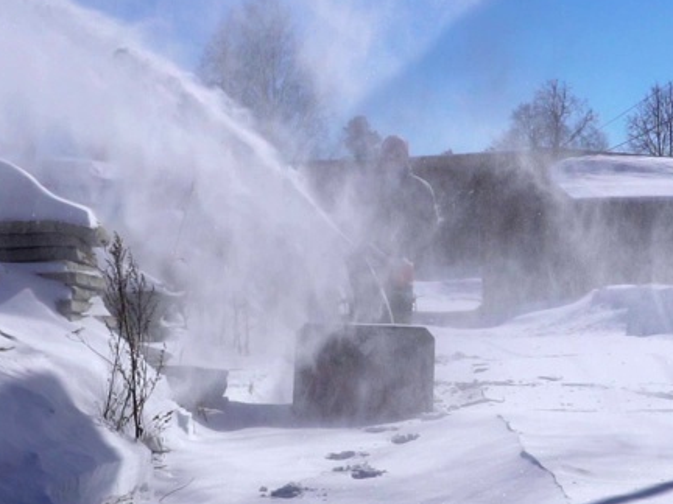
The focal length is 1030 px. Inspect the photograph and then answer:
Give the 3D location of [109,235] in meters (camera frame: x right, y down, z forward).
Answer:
(-1.91, -0.14, 8.83)

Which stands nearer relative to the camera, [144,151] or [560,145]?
[144,151]

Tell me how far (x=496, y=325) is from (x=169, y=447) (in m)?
14.0

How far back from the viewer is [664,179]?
30.3 m

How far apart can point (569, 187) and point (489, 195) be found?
2.28m

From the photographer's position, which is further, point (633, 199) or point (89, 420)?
point (633, 199)

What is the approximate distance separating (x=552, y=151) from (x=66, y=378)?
29.6m

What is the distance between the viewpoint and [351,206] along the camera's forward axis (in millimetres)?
11066

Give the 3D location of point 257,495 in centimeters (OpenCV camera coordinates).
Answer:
(-36, 113, 478)

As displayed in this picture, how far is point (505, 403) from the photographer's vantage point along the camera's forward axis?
7.24 m

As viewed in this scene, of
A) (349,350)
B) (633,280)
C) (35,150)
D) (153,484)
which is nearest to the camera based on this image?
(153,484)

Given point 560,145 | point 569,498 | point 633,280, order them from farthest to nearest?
1. point 560,145
2. point 633,280
3. point 569,498

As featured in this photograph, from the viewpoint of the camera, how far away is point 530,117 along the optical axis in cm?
3104

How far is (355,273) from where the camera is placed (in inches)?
358

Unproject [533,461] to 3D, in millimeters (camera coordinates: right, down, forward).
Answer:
(906, 964, 4690)

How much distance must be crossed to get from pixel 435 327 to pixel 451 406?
12.0m

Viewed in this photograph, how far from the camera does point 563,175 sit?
30282 mm

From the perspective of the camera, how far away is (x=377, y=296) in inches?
357

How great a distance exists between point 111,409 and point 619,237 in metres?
25.2

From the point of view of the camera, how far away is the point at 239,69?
43.5 ft

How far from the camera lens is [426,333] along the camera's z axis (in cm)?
737

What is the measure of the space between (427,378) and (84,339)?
2.38 m

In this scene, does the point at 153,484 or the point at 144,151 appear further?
the point at 144,151
